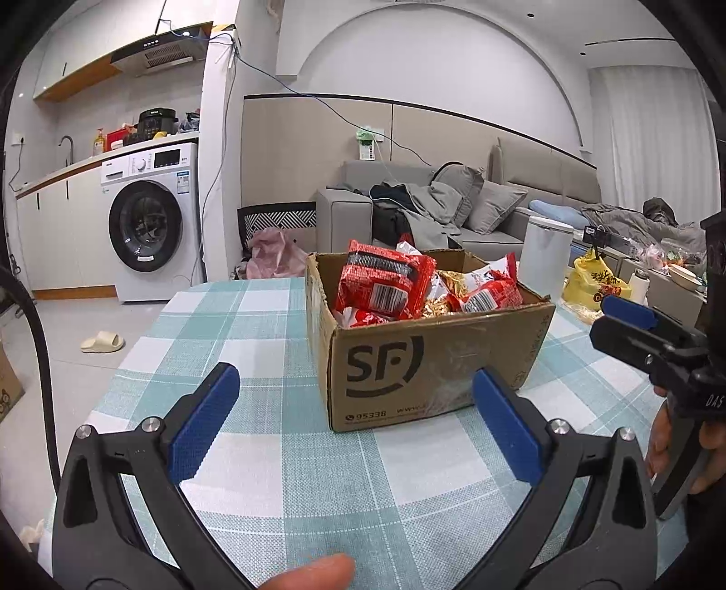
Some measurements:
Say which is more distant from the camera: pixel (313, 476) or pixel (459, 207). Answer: Pixel (459, 207).
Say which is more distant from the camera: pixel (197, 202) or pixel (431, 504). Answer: Pixel (197, 202).
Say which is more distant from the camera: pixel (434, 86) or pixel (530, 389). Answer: Pixel (434, 86).
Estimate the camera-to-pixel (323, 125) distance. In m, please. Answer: 1.66 metres.
